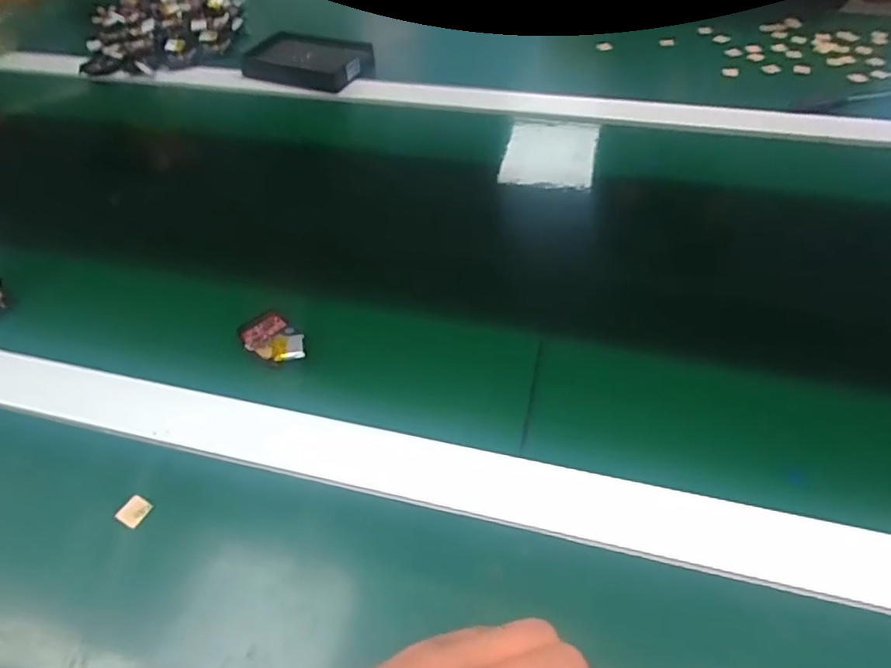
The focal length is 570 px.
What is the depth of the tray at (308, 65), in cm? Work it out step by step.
Opposite edges: (244, 53), (374, 71)
True size ≈ 15.8 cm
Size in the image = √((374 − 244)² + (71 − 53)²) = 131 px
Distance = focal length × true size ÷ size in the image = 570 × 15.8 ÷ 131 = 68.7 cm
